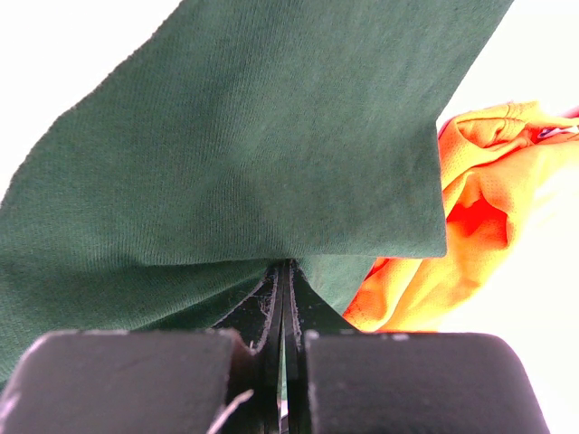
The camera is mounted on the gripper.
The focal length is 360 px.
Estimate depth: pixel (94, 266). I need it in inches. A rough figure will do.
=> 4
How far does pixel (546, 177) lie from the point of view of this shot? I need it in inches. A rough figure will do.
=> 7
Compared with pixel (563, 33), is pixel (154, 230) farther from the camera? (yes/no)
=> no
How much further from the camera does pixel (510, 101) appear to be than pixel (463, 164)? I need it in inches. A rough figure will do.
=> 1
